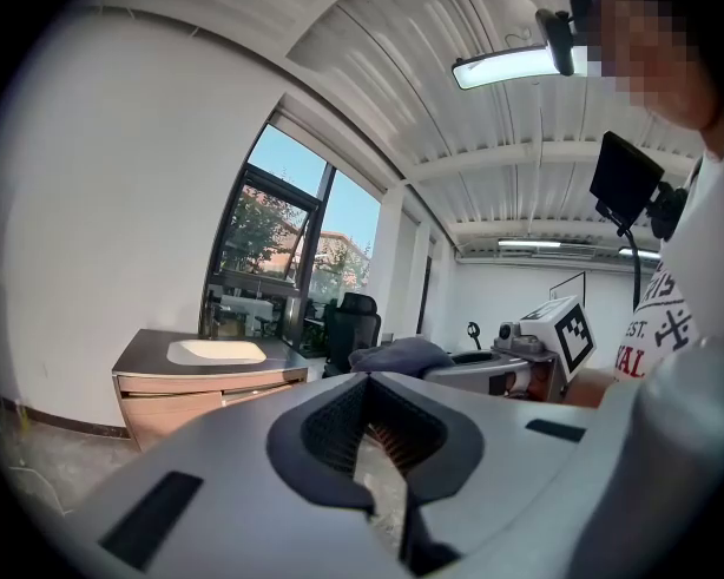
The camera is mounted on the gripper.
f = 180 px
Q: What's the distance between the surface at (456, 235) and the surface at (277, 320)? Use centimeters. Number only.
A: 359.4
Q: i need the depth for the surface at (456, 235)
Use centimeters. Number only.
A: 336.5
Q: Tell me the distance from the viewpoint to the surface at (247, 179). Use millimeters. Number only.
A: 1141
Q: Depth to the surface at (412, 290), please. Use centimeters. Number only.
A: 281.2
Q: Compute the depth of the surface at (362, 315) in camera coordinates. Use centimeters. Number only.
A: 153.4
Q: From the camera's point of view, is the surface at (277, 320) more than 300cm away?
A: no
